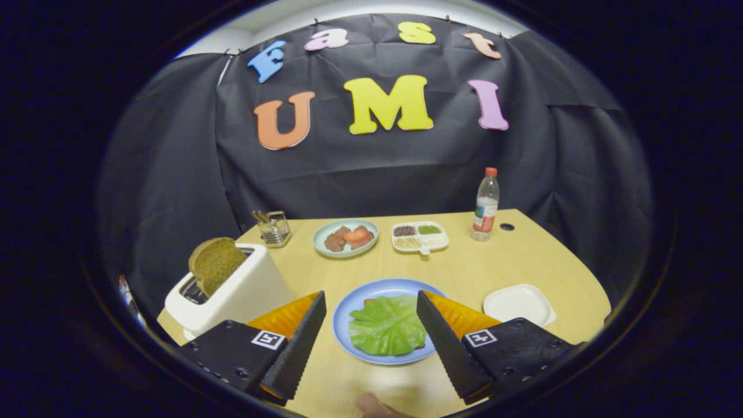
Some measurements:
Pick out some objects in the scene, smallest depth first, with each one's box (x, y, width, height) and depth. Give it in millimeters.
- green lettuce leaf: [348, 295, 78, 60], 242 mm
- blue plate: [333, 278, 112, 87], 340 mm
- clear plastic bottle: [471, 167, 29, 75], 430 mm
- white divided tray: [391, 221, 58, 34], 501 mm
- metal wire basket: [258, 211, 33, 36], 512 mm
- tomato slice: [343, 229, 24, 13], 547 mm

